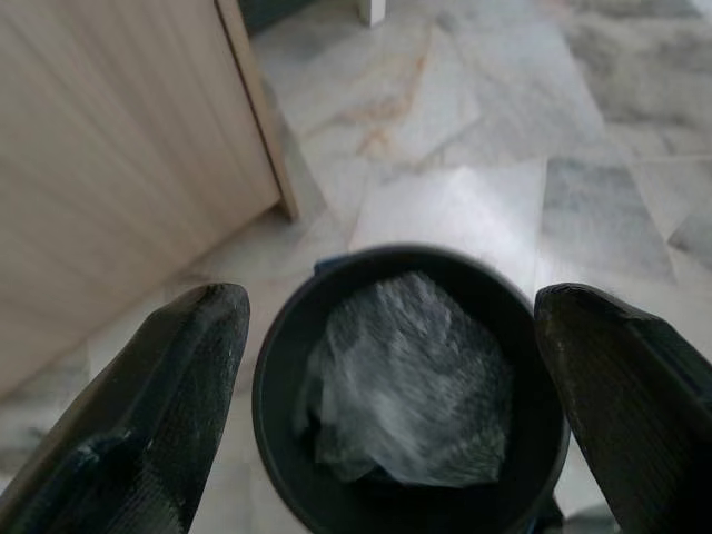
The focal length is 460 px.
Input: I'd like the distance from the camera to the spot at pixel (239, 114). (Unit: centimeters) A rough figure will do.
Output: 49 centimeters
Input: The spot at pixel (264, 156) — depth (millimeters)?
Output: 582 millimeters
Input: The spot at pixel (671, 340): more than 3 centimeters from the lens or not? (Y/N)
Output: Y
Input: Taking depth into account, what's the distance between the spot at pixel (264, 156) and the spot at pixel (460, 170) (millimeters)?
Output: 393 millimeters
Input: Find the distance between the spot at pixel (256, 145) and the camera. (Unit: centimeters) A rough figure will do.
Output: 55 centimeters
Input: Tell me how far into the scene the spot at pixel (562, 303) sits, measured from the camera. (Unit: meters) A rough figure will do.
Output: 0.09 meters
